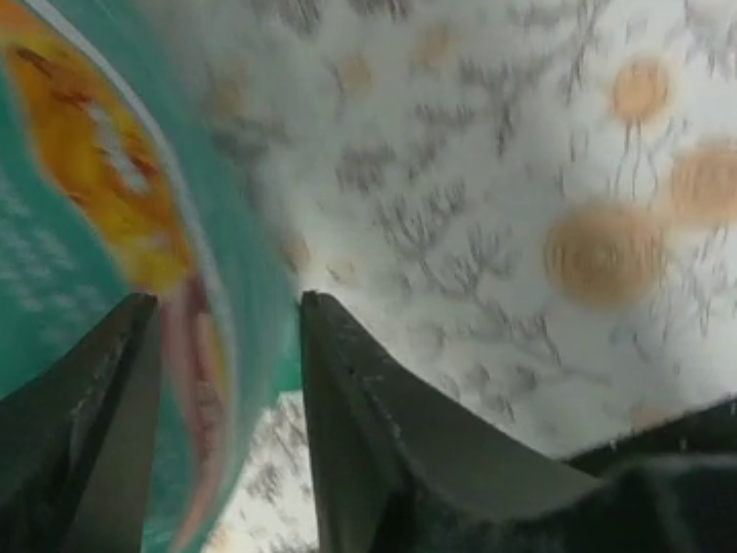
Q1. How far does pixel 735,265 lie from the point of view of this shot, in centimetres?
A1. Around 31.4 cm

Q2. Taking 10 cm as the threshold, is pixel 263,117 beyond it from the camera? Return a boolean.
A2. True

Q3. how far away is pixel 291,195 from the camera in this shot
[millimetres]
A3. Around 322 mm

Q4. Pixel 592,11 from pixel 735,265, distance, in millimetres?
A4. Around 97 mm

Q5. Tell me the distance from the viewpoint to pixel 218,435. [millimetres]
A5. Around 191 mm

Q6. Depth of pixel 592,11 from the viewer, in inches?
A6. Around 11.5 in

